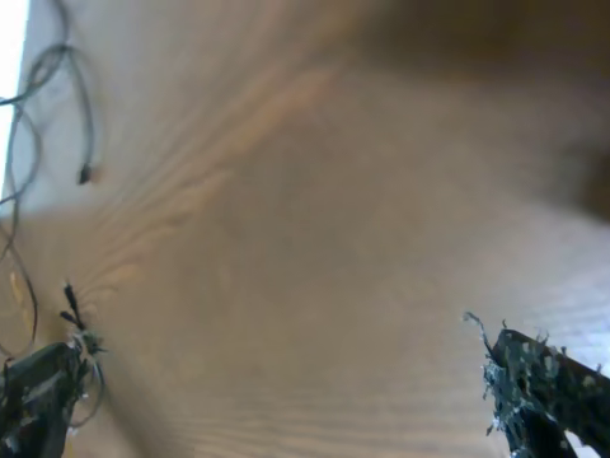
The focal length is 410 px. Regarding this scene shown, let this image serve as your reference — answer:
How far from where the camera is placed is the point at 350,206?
189 mm

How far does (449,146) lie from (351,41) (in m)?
0.061

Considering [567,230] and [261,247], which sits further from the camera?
[261,247]

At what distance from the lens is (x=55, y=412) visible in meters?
0.081

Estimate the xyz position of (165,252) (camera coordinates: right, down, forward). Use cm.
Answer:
(-11.3, 1.9, 32.5)

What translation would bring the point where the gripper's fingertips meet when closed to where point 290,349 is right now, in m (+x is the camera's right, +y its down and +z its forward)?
(-0.001, 0.035, 0.146)

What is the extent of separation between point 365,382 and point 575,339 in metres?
0.096

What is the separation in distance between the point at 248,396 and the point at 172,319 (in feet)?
0.336

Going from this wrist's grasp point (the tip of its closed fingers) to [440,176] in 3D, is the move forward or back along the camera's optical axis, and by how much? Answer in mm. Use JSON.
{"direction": "forward", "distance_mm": 63}

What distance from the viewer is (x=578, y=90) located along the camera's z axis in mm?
125

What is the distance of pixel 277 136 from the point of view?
212 mm

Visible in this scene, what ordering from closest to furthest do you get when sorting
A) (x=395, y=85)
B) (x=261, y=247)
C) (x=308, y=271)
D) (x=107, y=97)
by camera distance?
1. (x=395, y=85)
2. (x=308, y=271)
3. (x=261, y=247)
4. (x=107, y=97)

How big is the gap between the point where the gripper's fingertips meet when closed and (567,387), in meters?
0.057

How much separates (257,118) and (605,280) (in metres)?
0.164

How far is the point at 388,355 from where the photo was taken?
19.2 cm

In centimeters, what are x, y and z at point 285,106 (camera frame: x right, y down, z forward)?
(-1.0, -6.1, 20.4)

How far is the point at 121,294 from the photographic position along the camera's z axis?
0.415 m

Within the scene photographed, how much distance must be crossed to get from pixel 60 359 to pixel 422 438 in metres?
0.162

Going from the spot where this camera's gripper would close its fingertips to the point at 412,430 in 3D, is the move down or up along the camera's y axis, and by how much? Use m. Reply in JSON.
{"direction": "down", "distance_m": 0.057}

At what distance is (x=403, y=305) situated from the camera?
18.1 centimetres

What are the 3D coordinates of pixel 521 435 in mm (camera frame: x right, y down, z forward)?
(44, 42, 87)

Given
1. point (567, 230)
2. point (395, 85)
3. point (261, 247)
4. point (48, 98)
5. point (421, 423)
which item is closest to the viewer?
point (567, 230)

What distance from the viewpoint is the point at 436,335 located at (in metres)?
0.173

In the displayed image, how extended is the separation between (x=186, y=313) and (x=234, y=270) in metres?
0.085

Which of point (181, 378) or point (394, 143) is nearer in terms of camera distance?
point (394, 143)

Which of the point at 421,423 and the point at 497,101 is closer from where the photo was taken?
the point at 497,101

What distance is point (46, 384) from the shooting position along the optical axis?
0.078 m
